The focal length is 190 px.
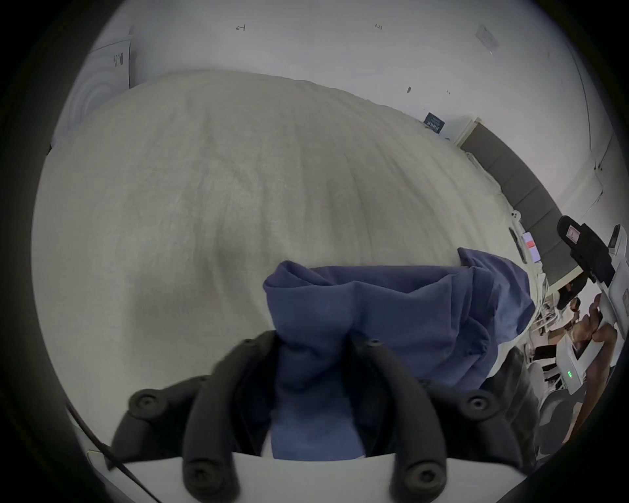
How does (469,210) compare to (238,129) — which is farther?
(469,210)

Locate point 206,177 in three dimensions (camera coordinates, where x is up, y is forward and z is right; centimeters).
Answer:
(6.8, 14.2, -9.8)

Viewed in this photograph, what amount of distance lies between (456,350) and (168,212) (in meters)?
0.298

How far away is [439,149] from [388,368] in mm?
801

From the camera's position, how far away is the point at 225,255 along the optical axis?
4.60 inches

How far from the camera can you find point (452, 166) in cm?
47.7

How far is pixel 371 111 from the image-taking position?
20.05 inches

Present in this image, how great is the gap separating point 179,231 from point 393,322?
167 mm

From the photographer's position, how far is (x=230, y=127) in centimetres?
19.3

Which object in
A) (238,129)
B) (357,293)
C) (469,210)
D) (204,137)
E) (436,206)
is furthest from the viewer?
(469,210)

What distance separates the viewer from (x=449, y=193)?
0.317m

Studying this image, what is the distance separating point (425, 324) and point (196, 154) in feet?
0.890

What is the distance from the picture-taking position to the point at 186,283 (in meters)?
0.100

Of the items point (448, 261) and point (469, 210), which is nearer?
point (448, 261)

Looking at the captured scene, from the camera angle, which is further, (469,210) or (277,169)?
(469,210)

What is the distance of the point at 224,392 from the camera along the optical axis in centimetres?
4.6

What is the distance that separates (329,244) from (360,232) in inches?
1.48

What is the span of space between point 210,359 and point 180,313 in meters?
0.033

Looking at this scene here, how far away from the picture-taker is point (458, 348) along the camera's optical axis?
14.3cm

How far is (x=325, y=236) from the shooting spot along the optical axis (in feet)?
0.493

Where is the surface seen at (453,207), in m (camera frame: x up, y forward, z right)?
(0.086, 0.287, 0.265)

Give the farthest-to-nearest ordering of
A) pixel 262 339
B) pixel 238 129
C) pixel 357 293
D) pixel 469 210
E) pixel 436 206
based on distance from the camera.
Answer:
1. pixel 469 210
2. pixel 436 206
3. pixel 238 129
4. pixel 357 293
5. pixel 262 339

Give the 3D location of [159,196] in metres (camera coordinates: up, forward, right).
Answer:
(0.047, 0.117, -0.132)
